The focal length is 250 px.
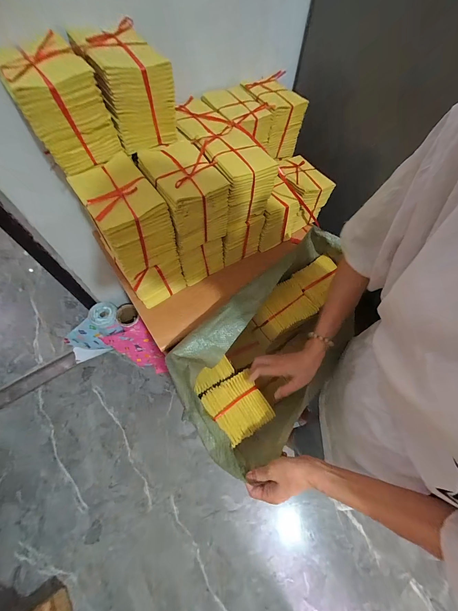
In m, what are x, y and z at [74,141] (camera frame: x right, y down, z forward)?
(-0.271, -0.287, 0.431)

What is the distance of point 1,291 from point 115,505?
4.636 feet

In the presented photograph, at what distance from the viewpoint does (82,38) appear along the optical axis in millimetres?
414

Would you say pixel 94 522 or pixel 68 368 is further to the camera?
pixel 68 368

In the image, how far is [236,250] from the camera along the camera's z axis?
0.668 meters

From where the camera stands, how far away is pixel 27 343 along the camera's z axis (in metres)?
1.368

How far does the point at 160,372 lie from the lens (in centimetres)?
128.6

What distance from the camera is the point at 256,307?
56.5 centimetres

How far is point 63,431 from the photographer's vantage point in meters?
1.189

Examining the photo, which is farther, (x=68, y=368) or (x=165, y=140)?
(x=68, y=368)

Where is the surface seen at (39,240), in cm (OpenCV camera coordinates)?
(-55.2, -18.9, 71.8)

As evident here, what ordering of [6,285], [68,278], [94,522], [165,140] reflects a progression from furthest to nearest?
[6,285] > [94,522] > [68,278] > [165,140]

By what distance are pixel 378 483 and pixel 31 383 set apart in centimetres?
155.1

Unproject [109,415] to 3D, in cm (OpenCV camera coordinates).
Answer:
(-59.2, 54.3, 122.0)

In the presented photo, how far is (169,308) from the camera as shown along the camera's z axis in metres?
0.642

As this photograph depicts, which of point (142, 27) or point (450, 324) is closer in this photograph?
point (450, 324)

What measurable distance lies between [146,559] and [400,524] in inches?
44.54

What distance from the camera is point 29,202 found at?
60.6cm

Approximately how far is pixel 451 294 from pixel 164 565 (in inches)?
53.46

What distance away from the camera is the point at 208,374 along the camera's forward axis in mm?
558

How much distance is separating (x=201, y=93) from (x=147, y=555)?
1582 millimetres

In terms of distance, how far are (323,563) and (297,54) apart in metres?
1.753

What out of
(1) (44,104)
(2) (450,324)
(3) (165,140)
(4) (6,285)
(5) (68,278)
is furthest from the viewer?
(4) (6,285)
